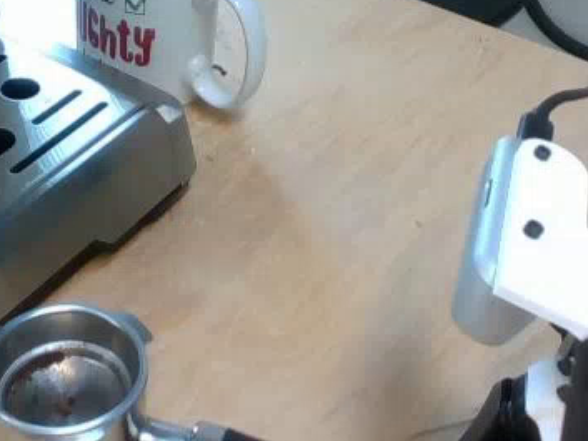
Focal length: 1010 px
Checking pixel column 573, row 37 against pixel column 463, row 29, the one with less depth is pixel column 463, row 29.
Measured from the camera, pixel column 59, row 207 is 42.8 cm away.
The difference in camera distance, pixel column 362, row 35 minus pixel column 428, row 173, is 10.0 cm.
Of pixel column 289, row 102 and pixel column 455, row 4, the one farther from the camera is pixel column 455, row 4.
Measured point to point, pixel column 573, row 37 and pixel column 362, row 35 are 94.0 cm apart.
